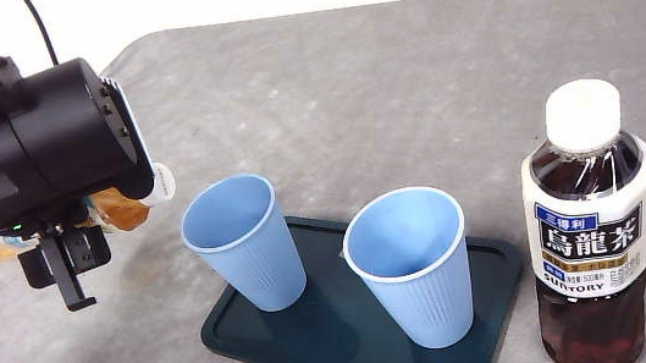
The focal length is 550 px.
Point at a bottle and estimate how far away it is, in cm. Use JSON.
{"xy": [587, 180], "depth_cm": 25.0}
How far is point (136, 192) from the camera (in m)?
0.37
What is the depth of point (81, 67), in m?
0.31
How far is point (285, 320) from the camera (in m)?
0.49
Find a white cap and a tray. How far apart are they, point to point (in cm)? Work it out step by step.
White cap: at (583, 108), depth: about 24.1 cm
Tray: at (335, 339), depth: about 45.9 cm
Difference across the image: about 17.2 cm
Depth difference = 45.9 - 24.1 = 21.8 cm
Distance = sqrt(difference across the image^2 + depth difference^2) = sqrt(17.2^2 + 21.8^2) = 27.8 cm
